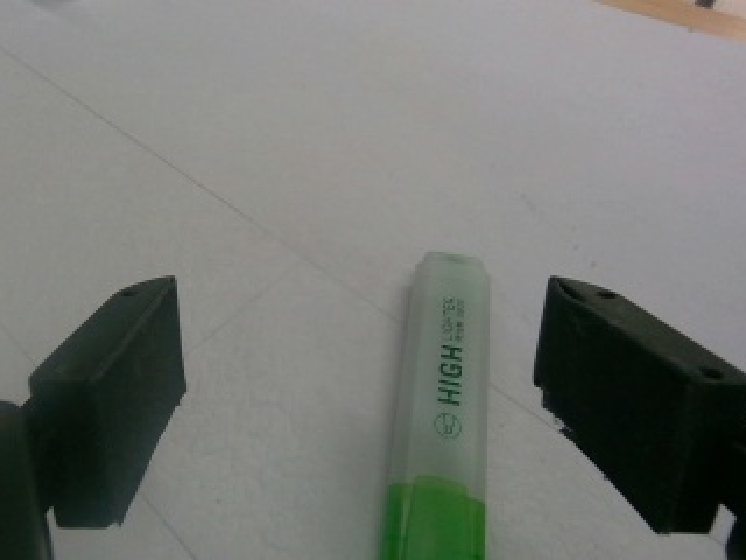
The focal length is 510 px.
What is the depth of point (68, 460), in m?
0.067
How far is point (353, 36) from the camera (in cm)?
30.4
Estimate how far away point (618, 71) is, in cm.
28.3
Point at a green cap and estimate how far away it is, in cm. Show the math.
Location: (437, 519)
Opposite edges: (385, 518), (483, 518)
Span in the image = 483 - 385 = 98 px
True span ≈ 2.4 cm
Depth = focal length * true span / span in the image = 510 * 2.4 / 98 = 12.5 cm
